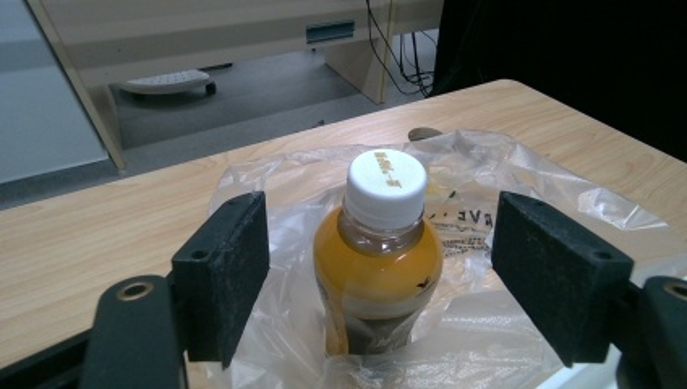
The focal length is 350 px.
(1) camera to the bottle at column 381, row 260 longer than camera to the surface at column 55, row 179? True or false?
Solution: false
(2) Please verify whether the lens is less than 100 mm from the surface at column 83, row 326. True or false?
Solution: false
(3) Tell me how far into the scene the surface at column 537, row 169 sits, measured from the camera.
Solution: The surface at column 537, row 169 sits 284 mm from the camera.
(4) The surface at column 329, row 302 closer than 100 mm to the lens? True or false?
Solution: false
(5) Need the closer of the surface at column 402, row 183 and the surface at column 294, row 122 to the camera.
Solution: From the camera's viewpoint, the closer of the surface at column 402, row 183 and the surface at column 294, row 122 is the surface at column 402, row 183.
